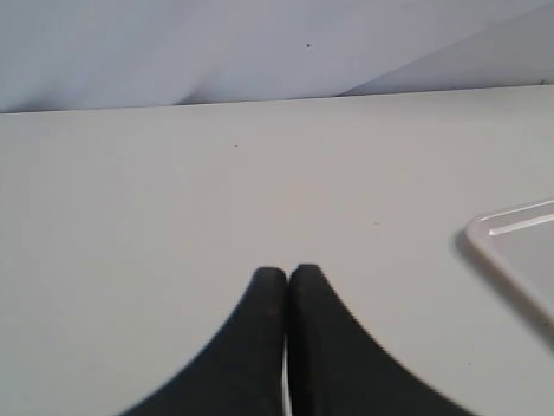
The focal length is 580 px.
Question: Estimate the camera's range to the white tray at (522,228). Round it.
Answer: 45 centimeters

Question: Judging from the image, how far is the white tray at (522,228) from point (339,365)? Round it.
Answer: 41 centimeters

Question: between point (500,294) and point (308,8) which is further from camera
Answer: point (308,8)

